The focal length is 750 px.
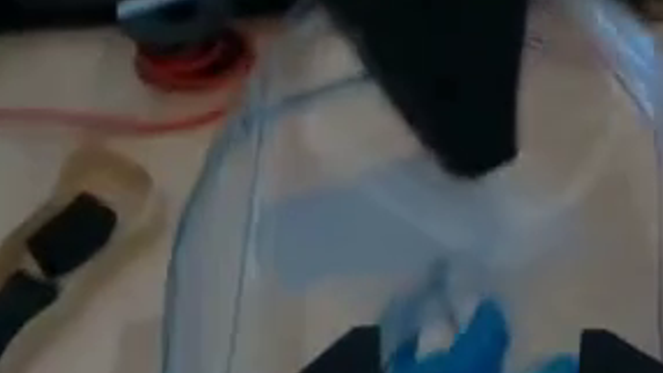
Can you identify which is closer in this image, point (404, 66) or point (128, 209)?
point (404, 66)

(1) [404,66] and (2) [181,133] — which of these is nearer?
(1) [404,66]

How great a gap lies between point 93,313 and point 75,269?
2.3cm

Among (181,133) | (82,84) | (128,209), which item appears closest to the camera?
(128,209)

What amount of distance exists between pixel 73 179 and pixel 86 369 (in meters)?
0.11

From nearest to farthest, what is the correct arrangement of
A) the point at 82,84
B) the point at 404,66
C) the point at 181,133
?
the point at 404,66, the point at 181,133, the point at 82,84

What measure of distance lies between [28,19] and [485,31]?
45.8cm

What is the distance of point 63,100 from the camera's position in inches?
18.38

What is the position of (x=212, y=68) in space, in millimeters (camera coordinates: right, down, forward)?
(-70, -70, 467)

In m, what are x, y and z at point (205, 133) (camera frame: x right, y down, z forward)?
(-0.070, -0.030, 0.439)

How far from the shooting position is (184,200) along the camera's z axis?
0.41 metres

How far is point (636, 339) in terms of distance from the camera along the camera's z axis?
1.078ft

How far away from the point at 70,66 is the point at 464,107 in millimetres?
412

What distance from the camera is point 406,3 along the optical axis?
11.5 centimetres

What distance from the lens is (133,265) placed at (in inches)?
14.96

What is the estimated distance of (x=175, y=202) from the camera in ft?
1.33

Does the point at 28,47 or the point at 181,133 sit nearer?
the point at 181,133

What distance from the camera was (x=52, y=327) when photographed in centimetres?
35.4

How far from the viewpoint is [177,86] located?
18.26 inches

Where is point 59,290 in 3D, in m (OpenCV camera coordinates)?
(-0.125, 0.049, 0.359)

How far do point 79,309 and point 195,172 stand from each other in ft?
0.32

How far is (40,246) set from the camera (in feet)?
1.22
